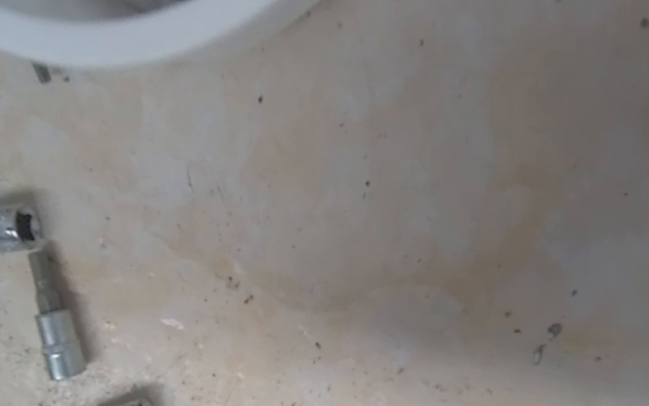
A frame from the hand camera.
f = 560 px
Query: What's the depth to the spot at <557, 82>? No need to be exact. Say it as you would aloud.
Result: one hundred forty-seven millimetres
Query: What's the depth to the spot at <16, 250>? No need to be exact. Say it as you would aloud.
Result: one hundred fifty millimetres
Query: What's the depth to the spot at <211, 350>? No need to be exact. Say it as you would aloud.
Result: one hundred fifty-five millimetres
